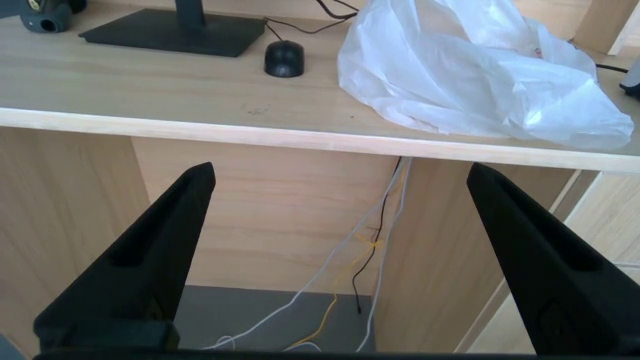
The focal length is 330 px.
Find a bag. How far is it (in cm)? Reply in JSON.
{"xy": [470, 69], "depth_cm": 25.2}
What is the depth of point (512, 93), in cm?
22.1
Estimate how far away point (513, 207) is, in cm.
9.8
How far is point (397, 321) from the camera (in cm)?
85.9
